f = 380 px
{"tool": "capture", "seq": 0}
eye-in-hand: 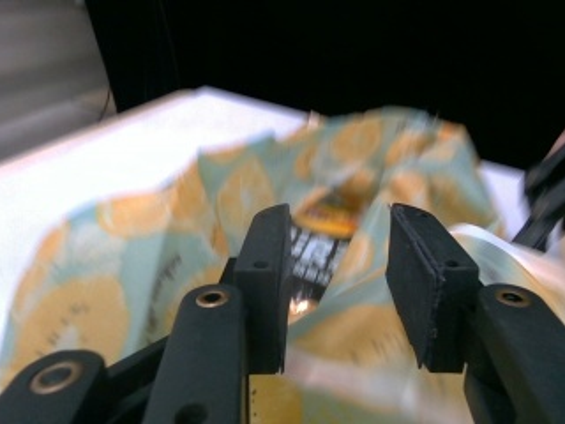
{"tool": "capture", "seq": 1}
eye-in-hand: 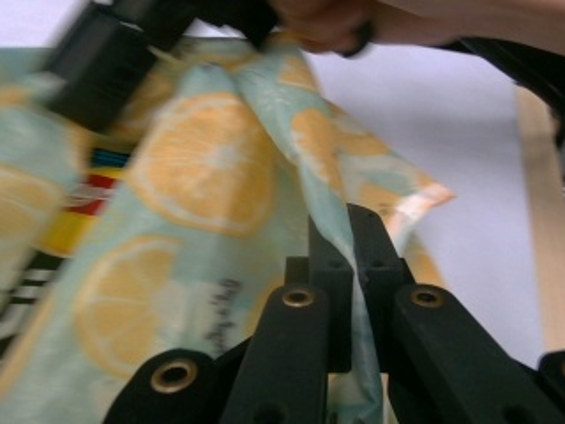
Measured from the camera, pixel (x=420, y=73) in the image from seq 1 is 1 ft away.
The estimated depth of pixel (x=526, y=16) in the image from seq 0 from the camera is 3 ft.
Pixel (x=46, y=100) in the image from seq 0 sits 5 ft from the camera.
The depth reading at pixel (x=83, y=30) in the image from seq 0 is 5 ft.
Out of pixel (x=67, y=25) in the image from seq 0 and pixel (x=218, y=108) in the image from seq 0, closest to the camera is pixel (x=218, y=108) in the image from seq 0.
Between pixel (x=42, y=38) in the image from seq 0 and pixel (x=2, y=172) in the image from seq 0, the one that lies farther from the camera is pixel (x=42, y=38) in the image from seq 0.
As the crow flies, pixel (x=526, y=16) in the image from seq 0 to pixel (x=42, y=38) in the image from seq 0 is 5 ft.
